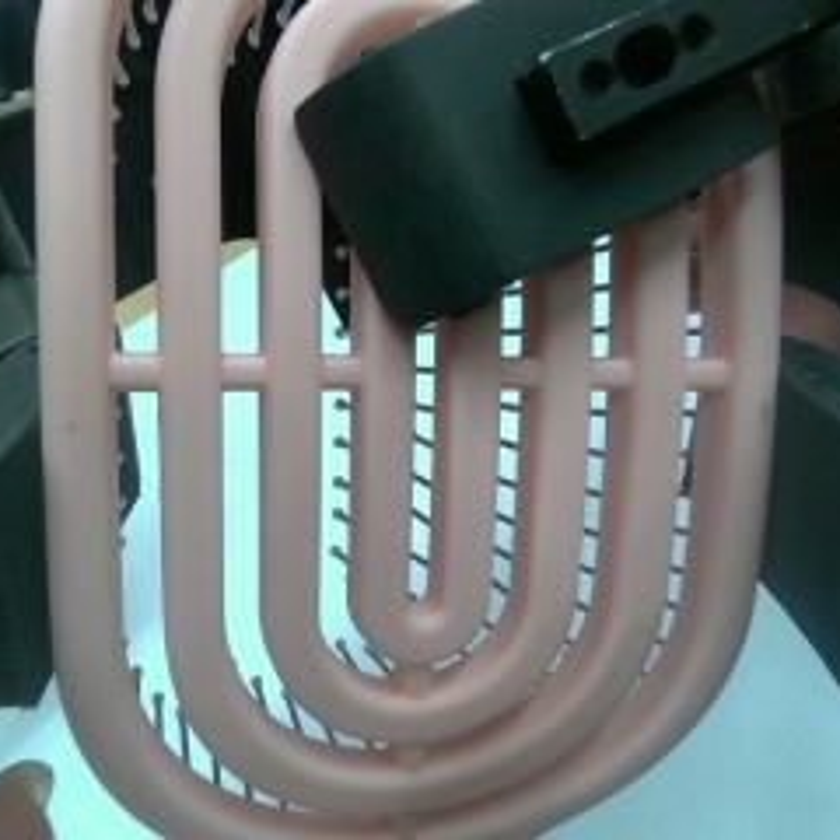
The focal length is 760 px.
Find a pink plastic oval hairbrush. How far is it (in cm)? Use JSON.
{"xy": [516, 698], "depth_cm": 7.5}
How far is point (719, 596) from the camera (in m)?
0.077
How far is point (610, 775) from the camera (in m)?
0.078
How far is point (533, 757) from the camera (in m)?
0.076
